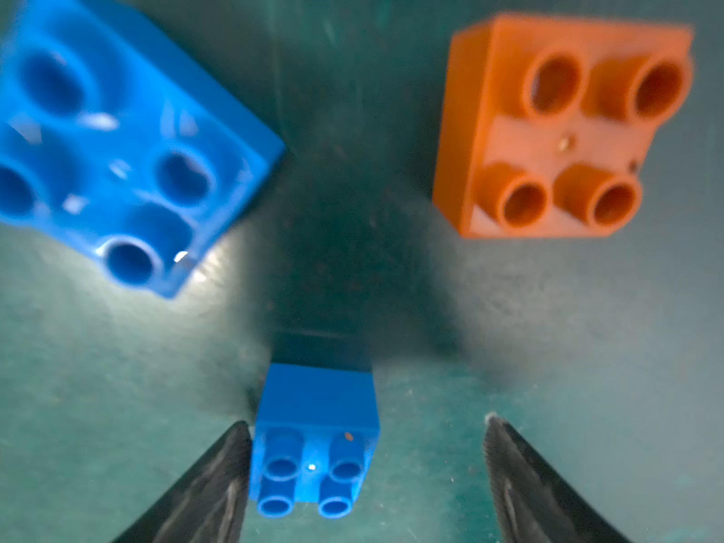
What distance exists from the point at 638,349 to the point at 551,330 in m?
0.037

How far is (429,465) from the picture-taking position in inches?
4.96

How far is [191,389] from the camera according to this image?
94 mm

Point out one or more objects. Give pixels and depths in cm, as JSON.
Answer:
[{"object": "orange brick", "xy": [556, 127], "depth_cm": 5.1}, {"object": "short blue brick", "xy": [314, 441], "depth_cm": 8.0}]

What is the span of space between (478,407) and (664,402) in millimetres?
79

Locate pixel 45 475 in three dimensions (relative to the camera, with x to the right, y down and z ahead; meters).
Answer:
(-0.109, 0.065, 0.105)

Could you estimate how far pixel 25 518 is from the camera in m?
0.115

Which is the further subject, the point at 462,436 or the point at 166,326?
the point at 462,436

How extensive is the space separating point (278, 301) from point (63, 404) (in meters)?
0.074

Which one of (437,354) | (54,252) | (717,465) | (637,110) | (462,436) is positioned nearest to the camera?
(637,110)

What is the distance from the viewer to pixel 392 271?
0.082 m

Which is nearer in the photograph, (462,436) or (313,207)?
(313,207)

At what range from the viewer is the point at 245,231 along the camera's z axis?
0.073 meters

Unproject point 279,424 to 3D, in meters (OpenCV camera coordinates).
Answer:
(-0.021, 0.036, 0.077)

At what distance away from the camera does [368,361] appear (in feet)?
0.314

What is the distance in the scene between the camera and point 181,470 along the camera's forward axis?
0.367 ft

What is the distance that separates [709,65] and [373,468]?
0.484 feet

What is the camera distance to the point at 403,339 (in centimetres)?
9.3
